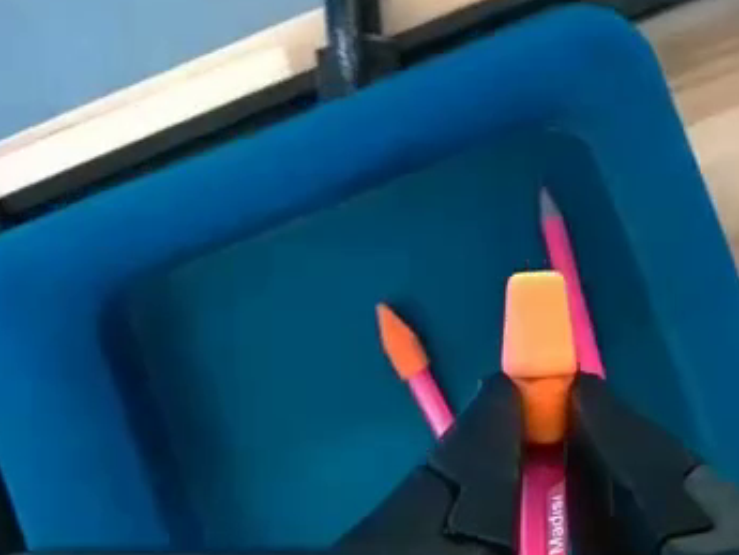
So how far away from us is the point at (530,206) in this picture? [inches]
8.8
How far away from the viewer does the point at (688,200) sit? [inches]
6.6
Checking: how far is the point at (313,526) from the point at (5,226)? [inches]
5.6
